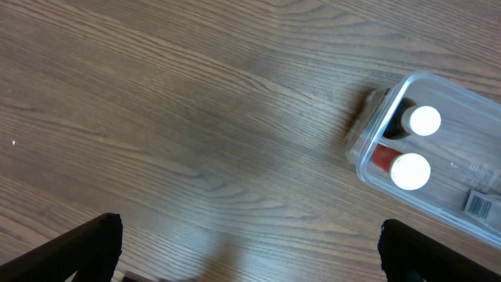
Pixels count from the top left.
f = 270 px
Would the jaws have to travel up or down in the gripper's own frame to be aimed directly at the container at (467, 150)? down
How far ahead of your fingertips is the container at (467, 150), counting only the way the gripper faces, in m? 0.258
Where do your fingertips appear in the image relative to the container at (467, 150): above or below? below
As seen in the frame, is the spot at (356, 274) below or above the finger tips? below
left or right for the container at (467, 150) right
